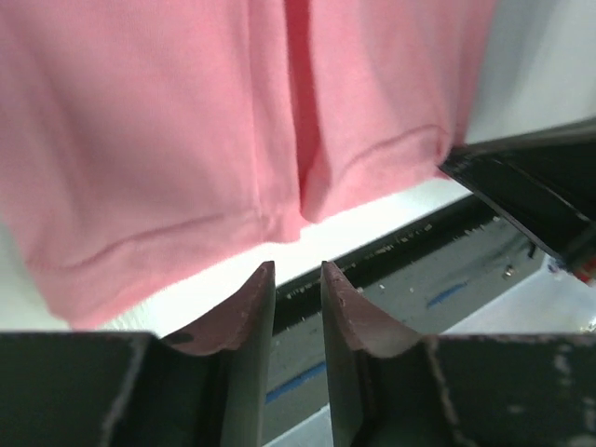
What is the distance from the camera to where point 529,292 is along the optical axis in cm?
40.5

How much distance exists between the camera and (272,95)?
0.443 ft

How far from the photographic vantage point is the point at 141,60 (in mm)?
109

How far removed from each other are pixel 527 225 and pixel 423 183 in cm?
5.9

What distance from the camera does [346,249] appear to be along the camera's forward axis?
212mm

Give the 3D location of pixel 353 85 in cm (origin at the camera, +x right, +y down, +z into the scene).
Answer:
(2.5, -5.8, 15.1)

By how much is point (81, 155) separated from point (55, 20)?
39mm

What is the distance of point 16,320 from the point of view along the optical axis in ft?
0.450

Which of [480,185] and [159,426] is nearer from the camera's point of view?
[159,426]

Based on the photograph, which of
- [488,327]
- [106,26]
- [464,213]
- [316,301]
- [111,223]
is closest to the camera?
[106,26]

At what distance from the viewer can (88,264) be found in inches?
5.30

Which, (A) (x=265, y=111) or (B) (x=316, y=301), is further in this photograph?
(B) (x=316, y=301)

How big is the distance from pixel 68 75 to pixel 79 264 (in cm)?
6.6

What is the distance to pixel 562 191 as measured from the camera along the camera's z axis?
173mm

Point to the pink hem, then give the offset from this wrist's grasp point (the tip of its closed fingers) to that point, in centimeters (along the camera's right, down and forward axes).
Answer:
[173,251], offset (-4.8, -0.6, -0.1)

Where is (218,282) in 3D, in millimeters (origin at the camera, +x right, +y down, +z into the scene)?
(-37, 29, 176)

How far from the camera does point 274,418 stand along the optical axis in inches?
10.38

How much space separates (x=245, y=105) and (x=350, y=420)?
10.9 centimetres
